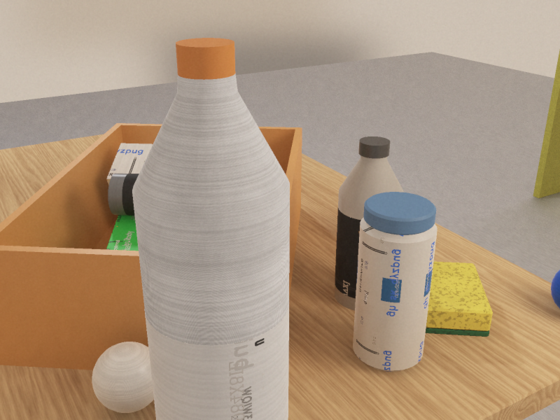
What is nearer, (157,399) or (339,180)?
(157,399)

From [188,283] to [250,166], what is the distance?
7.0 centimetres

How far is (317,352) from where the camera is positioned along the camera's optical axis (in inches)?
22.96

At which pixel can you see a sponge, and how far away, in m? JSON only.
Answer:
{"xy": [458, 301], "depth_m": 0.611}

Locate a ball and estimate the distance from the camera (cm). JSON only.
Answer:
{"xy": [124, 377], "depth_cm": 48.0}

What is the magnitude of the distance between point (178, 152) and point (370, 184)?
31.7 cm

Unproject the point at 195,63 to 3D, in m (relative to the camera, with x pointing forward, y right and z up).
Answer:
(0.305, -0.042, 0.073)

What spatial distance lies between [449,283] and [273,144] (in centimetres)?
32.3

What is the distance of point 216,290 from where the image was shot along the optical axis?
32.5 centimetres

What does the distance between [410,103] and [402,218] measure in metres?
4.250

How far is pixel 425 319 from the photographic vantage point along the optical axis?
0.549m

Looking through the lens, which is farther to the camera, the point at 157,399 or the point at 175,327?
the point at 157,399

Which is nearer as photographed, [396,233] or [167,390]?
[167,390]

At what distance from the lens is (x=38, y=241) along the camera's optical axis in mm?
621

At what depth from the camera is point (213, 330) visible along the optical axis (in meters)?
0.335

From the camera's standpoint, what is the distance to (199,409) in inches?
14.12

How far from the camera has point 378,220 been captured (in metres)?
0.502

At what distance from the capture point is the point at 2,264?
20.51 inches

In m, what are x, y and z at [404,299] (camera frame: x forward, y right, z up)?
(0.520, 0.105, -0.075)
